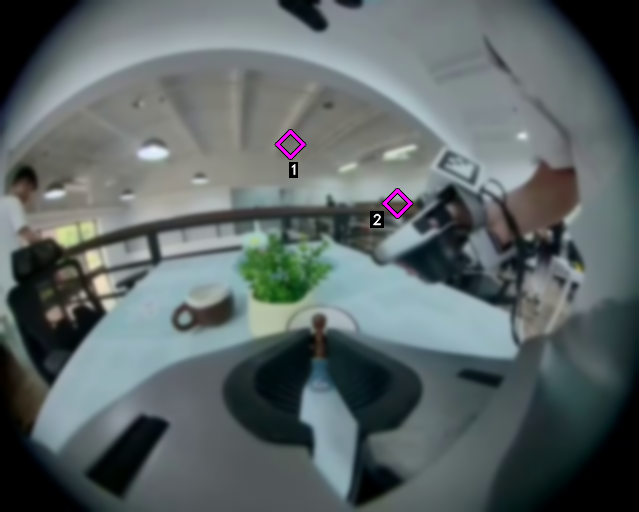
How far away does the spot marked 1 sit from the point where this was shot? 4.85 meters
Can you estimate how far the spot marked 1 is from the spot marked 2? 4.64 meters
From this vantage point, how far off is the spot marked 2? 5.26 meters
